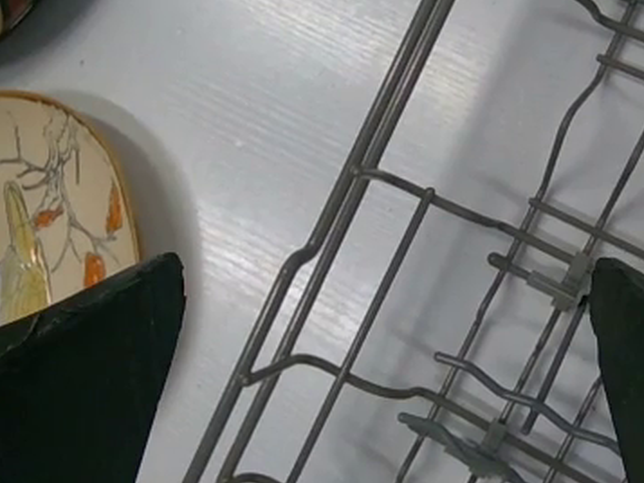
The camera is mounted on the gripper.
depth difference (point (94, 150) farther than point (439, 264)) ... 6 cm.
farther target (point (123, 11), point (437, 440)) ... Point (123, 11).
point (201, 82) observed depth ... 37 cm.
